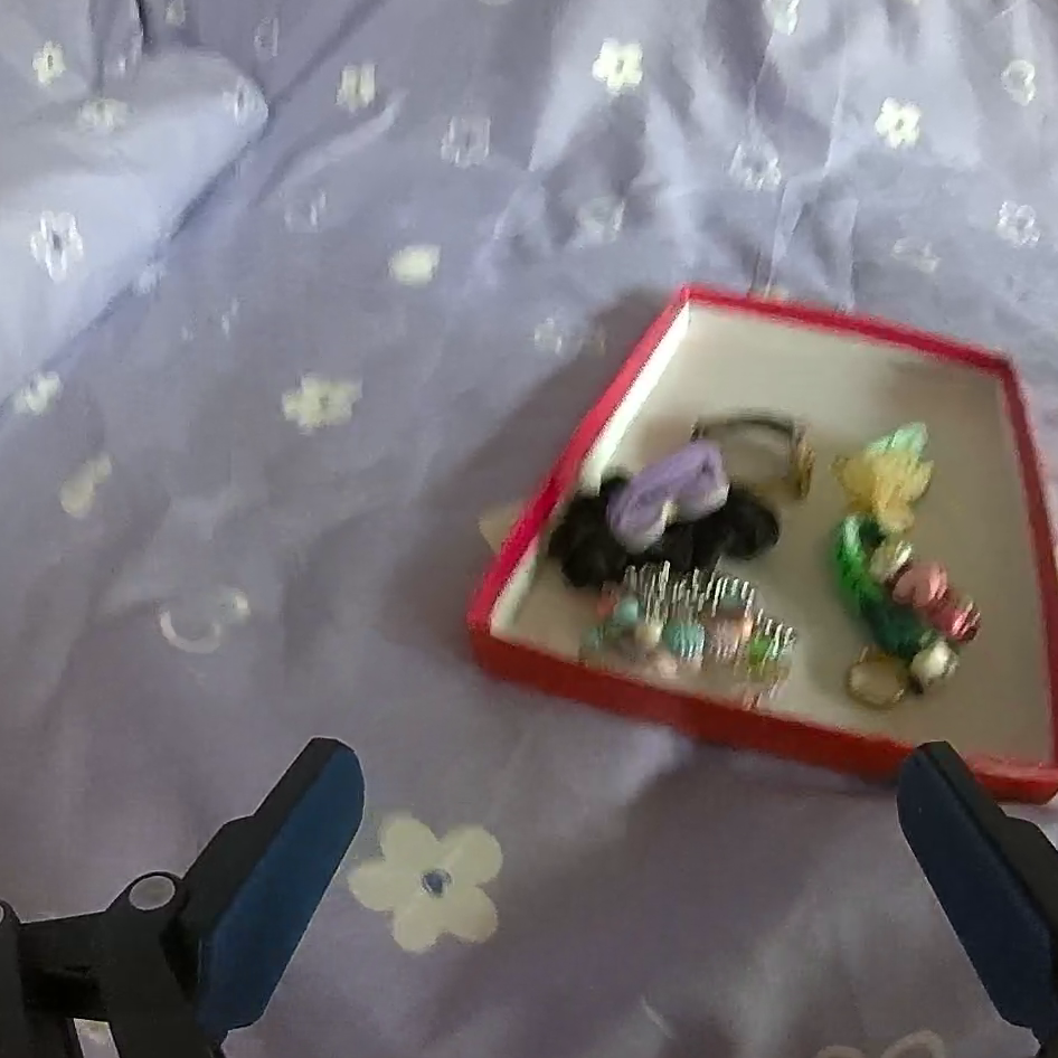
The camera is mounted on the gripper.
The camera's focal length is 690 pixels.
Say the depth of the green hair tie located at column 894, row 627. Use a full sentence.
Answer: From where the picture was taken, the green hair tie located at column 894, row 627 is about 24.4 centimetres away.
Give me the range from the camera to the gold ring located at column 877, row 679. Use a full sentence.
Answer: Looking through the camera, the gold ring located at column 877, row 679 is about 23.9 centimetres away.
